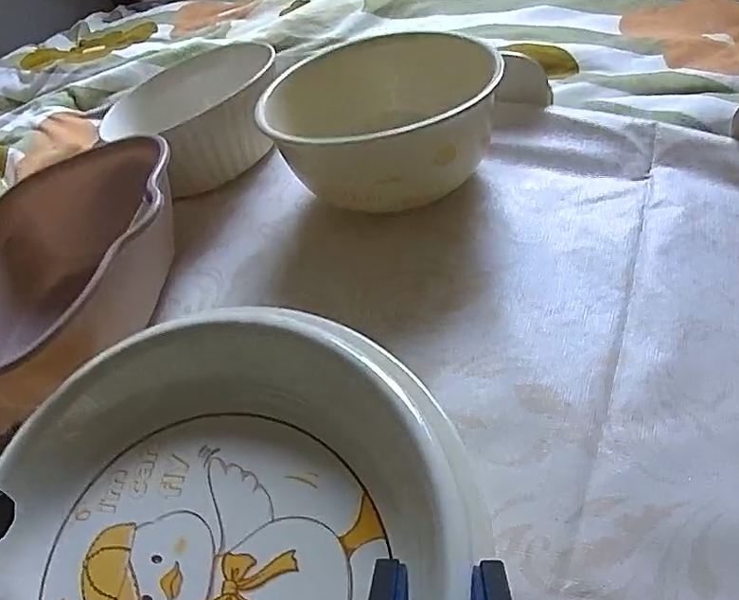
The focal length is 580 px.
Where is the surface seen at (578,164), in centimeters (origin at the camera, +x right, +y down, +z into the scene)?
(9.3, -6.6, 25.1)

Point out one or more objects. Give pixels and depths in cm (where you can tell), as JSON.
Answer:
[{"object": "pink tilted bowl", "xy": [53, 259], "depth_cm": 30.8}, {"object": "yellow duck drawing", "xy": [206, 544], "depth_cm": 15.6}, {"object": "flowered quilt", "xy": [622, 13], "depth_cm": 73.2}, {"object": "white ribbed bowl", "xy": [196, 108]}, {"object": "cream round bowl", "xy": [380, 108], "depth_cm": 29.1}]

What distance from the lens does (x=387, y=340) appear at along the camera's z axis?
207mm

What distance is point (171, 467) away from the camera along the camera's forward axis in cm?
17.7

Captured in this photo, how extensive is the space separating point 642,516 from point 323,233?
0.176 metres

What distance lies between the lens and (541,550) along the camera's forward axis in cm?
14.4

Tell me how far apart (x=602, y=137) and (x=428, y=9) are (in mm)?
702

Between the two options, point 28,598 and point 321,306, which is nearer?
point 28,598

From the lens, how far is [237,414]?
0.587 feet

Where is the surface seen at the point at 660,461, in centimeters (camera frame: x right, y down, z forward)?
(8.7, 4.5, 15.3)

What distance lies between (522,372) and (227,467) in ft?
0.326

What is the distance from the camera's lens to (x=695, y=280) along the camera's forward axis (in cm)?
19.5

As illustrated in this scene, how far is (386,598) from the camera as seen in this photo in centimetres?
9.6

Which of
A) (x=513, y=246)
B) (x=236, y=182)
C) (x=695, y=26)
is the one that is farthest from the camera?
(x=695, y=26)

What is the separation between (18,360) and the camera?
0.612 feet

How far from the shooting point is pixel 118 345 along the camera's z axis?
19.1cm

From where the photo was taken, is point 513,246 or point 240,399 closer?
point 240,399

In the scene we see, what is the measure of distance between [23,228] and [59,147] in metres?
0.650
